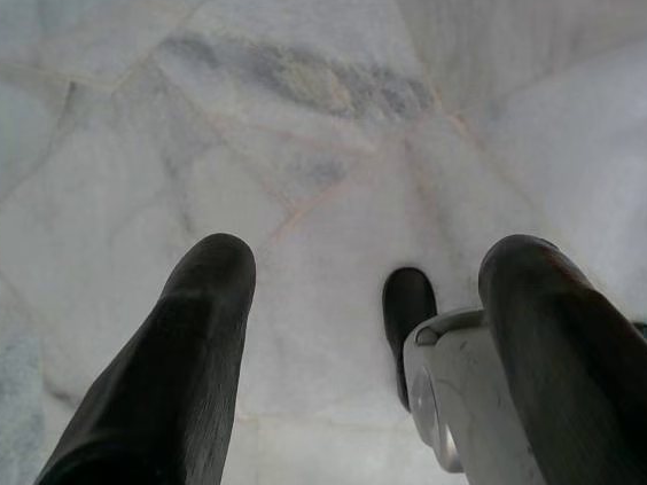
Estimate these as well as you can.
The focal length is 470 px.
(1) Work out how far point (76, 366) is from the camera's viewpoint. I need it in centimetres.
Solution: 66.6
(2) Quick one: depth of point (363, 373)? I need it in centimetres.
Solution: 62.6
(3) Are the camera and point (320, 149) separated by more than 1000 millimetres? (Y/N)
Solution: N
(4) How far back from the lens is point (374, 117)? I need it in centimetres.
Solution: 62.9
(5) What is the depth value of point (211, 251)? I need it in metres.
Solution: 0.095
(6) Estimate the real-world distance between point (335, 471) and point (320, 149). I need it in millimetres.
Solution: 439
